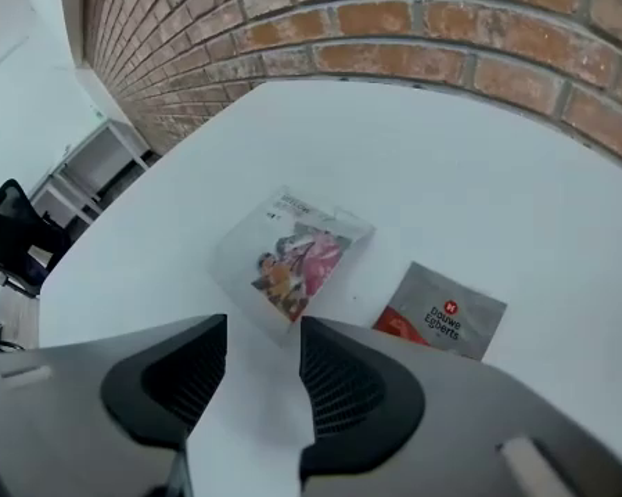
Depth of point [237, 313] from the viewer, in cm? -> Roughly 13.0 centimeters from the viewpoint.
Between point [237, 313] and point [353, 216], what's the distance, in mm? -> About 105 millimeters.
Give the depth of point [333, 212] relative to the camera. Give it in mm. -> About 158 millimeters.
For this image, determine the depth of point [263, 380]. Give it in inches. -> I'd say 4.3 inches.
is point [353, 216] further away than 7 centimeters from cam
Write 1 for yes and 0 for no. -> 1
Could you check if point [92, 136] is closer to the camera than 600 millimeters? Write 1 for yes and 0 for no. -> 0
